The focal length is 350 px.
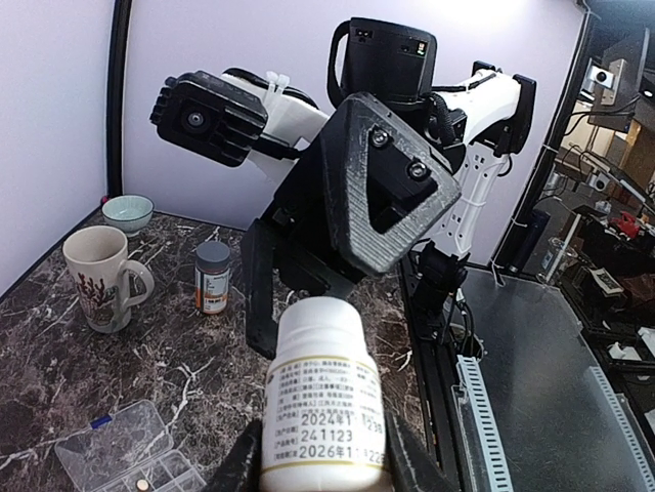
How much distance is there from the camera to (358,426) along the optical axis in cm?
7.3

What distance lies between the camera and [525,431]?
441 millimetres

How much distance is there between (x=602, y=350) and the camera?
0.64 meters

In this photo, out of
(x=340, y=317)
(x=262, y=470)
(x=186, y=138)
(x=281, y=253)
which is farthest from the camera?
(x=281, y=253)

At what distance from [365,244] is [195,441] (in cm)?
37.8

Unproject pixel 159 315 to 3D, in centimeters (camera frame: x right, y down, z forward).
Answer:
(-25.3, 10.7, 50.9)

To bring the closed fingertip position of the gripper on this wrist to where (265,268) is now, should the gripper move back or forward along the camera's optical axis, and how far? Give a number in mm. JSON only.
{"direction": "forward", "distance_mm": 72}

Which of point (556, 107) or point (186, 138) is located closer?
point (186, 138)

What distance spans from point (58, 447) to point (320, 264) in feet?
1.28

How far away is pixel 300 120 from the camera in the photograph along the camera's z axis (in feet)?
0.58

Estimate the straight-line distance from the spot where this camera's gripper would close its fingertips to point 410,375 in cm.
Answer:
47.2

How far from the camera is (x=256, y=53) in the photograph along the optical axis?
2.105ft

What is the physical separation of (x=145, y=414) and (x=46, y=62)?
1.985 ft

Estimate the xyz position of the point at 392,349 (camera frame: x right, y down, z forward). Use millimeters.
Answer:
(122, 169, 561)

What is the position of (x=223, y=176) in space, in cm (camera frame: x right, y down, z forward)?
(-22.4, -16.5, 79.0)

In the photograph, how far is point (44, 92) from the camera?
0.46 m

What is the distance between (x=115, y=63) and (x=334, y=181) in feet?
2.62

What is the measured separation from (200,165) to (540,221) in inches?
33.80

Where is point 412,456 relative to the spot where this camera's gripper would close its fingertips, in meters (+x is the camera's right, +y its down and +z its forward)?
(0.019, -0.006, -0.023)

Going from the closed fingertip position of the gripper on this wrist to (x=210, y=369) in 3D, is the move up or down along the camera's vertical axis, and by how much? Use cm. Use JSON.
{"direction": "down", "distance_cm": 11.5}

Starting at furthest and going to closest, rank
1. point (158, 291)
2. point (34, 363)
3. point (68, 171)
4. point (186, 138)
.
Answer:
point (68, 171) → point (158, 291) → point (34, 363) → point (186, 138)

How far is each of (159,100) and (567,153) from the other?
87.3cm

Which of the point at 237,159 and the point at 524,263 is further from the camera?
the point at 524,263

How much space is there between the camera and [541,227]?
0.78 meters

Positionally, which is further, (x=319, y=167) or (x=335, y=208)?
(x=319, y=167)

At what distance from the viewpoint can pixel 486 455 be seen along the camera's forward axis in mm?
399

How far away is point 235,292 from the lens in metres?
0.60
